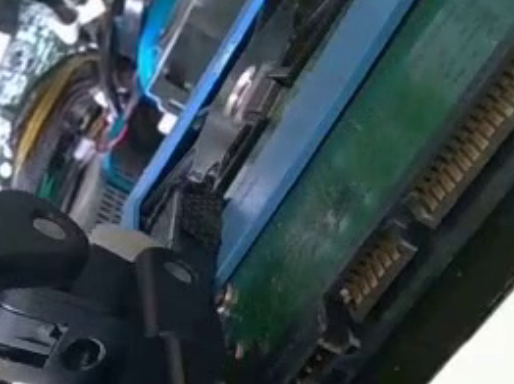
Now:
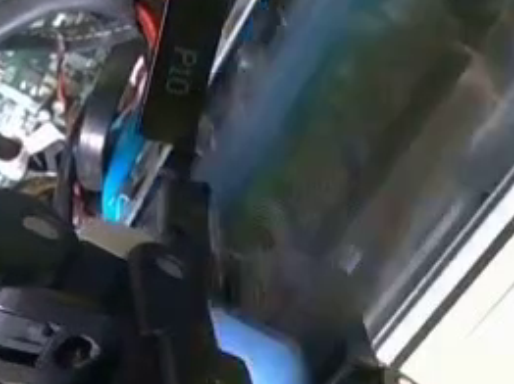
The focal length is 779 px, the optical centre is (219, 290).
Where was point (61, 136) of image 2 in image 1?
[105, 9]
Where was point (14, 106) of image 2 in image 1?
hidden
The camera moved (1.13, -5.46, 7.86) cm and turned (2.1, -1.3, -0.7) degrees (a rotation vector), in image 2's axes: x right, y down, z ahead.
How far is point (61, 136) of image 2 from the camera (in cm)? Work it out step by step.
Same point in image 1: (105, 9)
Lens distortion: small
With the camera's turn undone = (105, 9) rotated by (-2.1, 1.3, 0.7) degrees = (128, 40)
Parallax in y = 40 - 136 = -96 px
Pixels from centre = 40 - 290 = -250 px
Depth = (focal length * move down - pixels from centre * move ahead) / parallax = (779 * (-5.46) - (-250) * 7.86) / (-96) = (-4253.34 - (-1965)) / (-96) = -2288.34 / (-96) = 23.8 cm
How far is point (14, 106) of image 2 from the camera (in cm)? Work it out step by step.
Same point in image 1: hidden, so can't triangulate
Estimated depth ~ 31.1 cm
